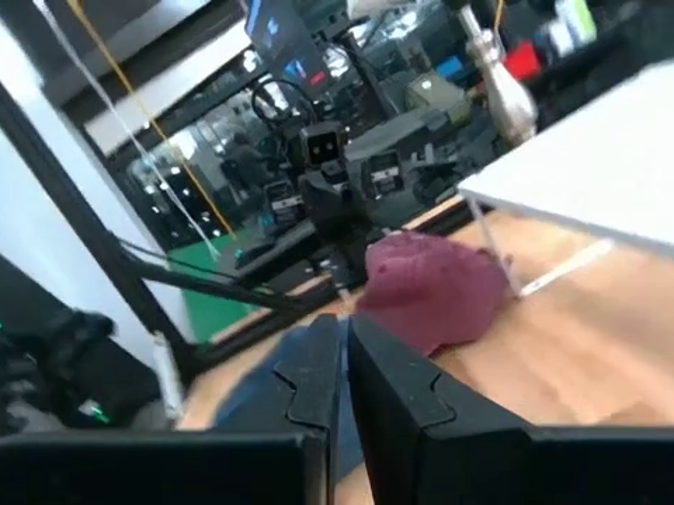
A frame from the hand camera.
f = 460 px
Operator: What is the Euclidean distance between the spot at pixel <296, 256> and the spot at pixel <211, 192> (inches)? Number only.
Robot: 117.5
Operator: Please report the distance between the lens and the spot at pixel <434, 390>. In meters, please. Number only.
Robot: 0.068
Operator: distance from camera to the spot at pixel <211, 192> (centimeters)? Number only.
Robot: 389.7
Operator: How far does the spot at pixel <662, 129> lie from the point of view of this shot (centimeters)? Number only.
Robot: 32.5
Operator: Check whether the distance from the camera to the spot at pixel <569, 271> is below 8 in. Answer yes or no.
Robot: no
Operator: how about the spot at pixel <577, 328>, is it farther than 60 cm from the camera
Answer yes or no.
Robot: no
